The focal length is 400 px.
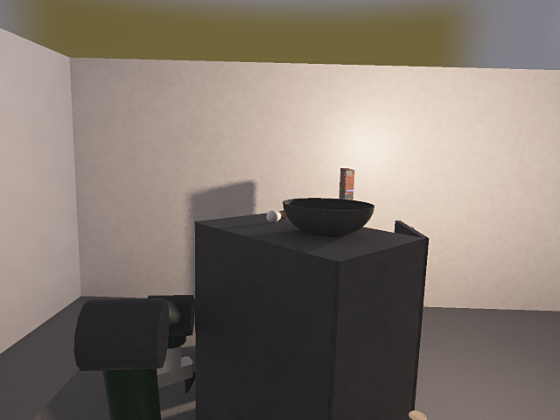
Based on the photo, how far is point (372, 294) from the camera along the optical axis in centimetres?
68.8

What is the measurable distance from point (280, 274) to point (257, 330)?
0.139 m

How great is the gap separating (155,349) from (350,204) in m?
0.509

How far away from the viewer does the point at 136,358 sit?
0.560m

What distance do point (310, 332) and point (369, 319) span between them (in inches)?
4.27

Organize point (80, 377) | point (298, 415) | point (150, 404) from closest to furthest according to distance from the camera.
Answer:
point (150, 404), point (298, 415), point (80, 377)

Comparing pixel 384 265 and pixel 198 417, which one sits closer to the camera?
pixel 384 265

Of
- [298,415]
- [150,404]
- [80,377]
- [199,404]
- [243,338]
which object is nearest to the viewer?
[150,404]

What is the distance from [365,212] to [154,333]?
16.61 inches

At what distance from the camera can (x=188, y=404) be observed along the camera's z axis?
1.192m

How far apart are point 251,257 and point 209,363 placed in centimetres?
31.1

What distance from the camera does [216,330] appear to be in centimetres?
87.4

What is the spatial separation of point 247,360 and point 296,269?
253mm

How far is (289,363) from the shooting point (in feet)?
2.335

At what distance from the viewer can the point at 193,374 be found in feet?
3.573

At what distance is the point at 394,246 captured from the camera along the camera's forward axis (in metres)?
0.722

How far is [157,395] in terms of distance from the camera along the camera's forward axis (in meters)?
0.652

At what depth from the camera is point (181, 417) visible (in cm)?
113.3

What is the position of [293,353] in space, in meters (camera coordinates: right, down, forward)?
(0.024, 0.250, 0.701)

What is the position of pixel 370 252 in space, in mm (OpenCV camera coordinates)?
(152, 71, 674)

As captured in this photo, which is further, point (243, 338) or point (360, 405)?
point (243, 338)

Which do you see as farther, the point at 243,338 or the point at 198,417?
the point at 198,417

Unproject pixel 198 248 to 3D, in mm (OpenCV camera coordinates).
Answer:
(-184, 87, 901)
